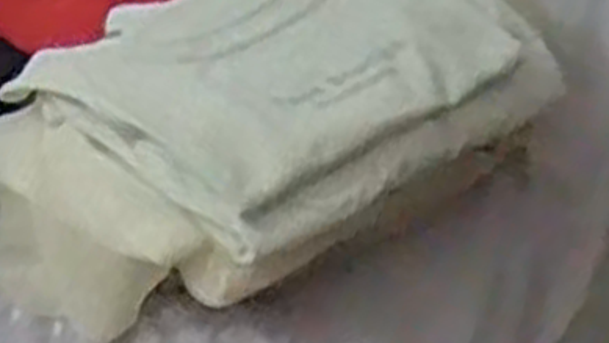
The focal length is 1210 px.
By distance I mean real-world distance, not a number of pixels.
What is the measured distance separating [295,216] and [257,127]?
61 mm

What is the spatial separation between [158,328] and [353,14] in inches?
9.56

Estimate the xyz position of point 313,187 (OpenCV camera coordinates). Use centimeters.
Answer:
(0.5, 0.9, 70.4)

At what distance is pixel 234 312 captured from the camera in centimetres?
71.6

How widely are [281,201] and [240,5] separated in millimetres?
182

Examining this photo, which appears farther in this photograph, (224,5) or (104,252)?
(224,5)

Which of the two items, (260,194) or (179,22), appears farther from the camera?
(179,22)

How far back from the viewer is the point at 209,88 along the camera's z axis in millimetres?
741

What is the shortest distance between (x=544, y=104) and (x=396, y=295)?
0.550ft

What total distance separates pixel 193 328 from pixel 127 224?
7.3 centimetres

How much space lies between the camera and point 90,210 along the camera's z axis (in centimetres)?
74.0

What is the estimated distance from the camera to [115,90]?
0.738m

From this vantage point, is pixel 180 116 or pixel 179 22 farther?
pixel 179 22

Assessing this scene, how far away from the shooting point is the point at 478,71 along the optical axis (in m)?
0.795

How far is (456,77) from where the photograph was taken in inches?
30.99

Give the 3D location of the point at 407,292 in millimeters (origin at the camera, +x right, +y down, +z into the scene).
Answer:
(65, 76, 778)

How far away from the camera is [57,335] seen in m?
0.728

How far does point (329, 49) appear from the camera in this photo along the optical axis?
778mm

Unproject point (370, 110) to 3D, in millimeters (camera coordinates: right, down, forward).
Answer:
(40, -38, 749)

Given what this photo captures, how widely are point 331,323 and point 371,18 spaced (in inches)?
8.06

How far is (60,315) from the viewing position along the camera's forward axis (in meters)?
0.737
